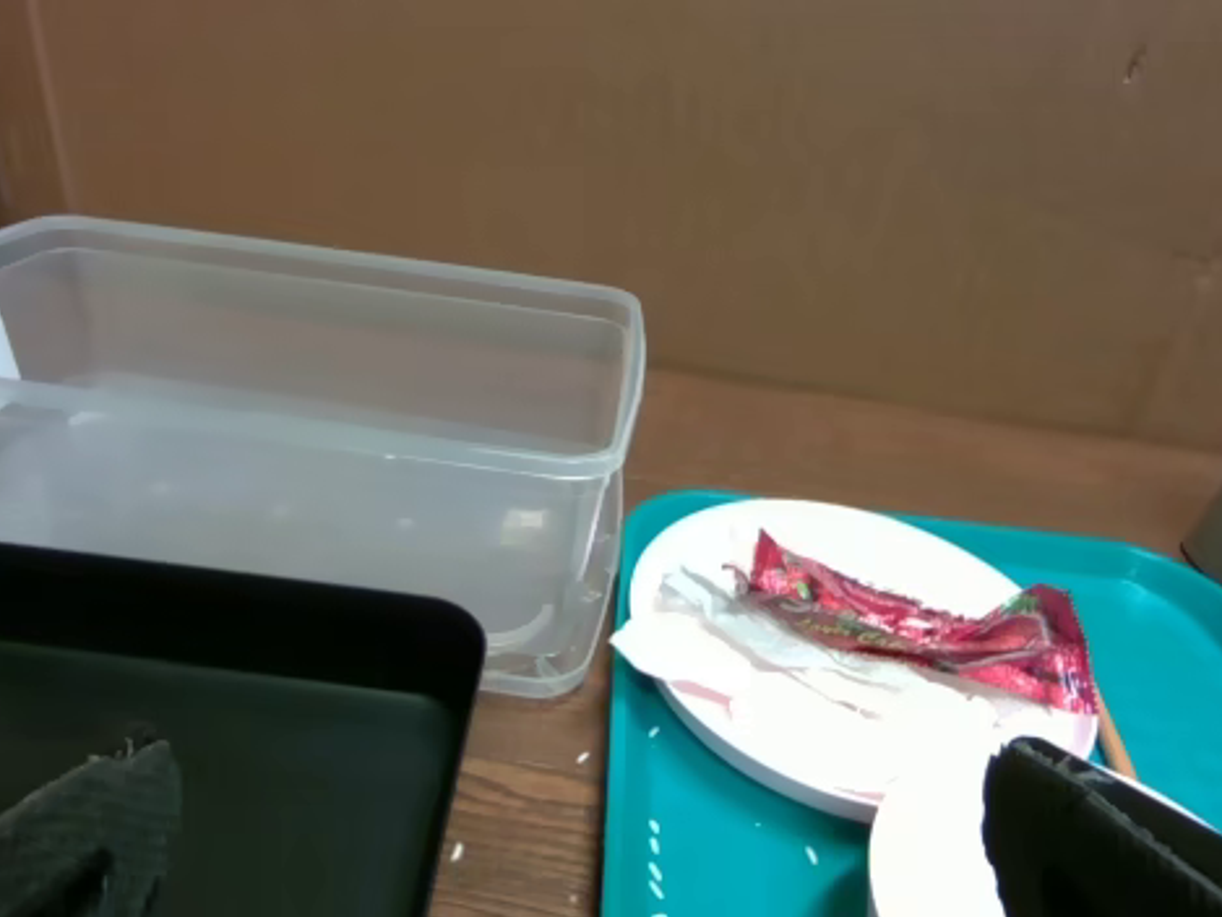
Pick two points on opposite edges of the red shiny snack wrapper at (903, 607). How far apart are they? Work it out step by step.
Physical size ≈ 13.0 cm
Edges: (752, 568), (1087, 656)
Apparent size = sqrt((1087 - 752)^2 + (656 - 568)^2) = 346 px
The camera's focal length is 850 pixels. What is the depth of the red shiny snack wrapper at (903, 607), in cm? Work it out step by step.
Distance from the camera = focal length * physical size / apparent size = 850 * 13.0 / 346 = 31.9 cm
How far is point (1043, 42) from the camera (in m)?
0.493
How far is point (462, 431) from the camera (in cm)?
47.2
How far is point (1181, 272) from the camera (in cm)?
54.9
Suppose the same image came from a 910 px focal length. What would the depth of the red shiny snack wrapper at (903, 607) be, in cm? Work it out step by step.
Distance from the camera = focal length * physical size / apparent size = 910 * 13.0 / 346 = 34.2 cm
